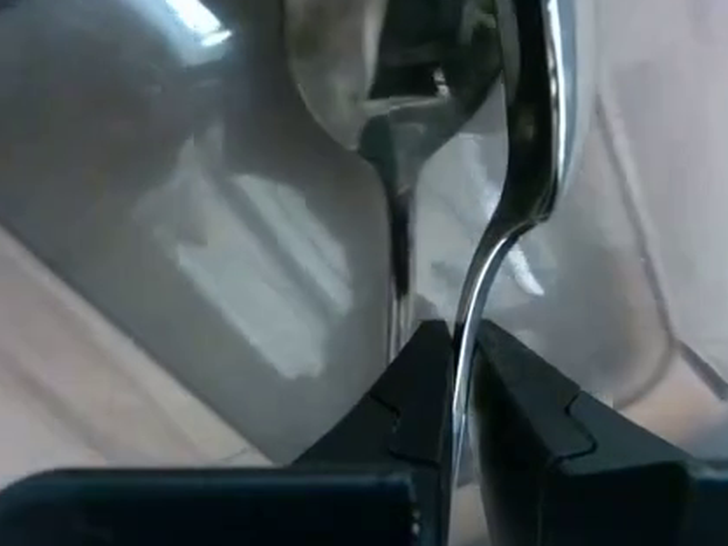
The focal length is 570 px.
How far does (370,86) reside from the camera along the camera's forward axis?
3.86 inches

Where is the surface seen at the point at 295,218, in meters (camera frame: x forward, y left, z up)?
(0.132, 0.015, 0.012)

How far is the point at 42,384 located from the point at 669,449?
140mm

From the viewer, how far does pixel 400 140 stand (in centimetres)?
10.4

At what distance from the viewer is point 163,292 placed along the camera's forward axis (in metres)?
0.136

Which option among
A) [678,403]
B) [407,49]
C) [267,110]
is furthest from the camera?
[678,403]

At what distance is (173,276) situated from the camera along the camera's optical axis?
0.441 ft

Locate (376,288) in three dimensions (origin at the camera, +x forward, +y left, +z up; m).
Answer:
(0.146, -0.003, -0.004)

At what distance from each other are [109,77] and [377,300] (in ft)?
0.256

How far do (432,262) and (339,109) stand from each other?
56mm

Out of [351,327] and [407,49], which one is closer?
[407,49]

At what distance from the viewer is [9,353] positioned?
0.139 meters

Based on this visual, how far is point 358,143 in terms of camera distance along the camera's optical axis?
0.105 metres

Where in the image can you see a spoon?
[514, 152]

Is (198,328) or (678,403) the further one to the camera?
(678,403)

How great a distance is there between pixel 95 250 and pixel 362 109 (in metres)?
0.068

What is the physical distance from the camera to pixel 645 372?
184 mm

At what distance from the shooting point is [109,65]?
10.8 centimetres
